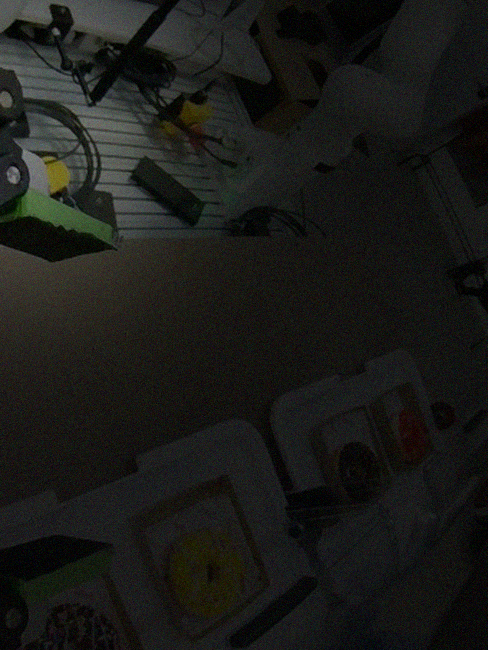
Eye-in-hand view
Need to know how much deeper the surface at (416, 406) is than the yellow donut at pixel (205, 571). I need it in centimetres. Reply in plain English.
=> About 45.0 centimetres.
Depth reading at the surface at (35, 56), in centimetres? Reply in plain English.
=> About 82.2 centimetres from the camera.
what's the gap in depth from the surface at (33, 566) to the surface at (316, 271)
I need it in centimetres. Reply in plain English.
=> My estimate is 81.4 centimetres.
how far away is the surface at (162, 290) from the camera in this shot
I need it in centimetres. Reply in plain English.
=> About 65.1 centimetres.
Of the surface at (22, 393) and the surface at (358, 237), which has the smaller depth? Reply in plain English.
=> Should be the surface at (22, 393).
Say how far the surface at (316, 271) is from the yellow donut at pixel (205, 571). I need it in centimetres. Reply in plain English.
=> 57.0 centimetres
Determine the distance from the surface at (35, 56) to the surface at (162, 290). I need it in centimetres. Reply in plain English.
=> 56.2 centimetres or so.
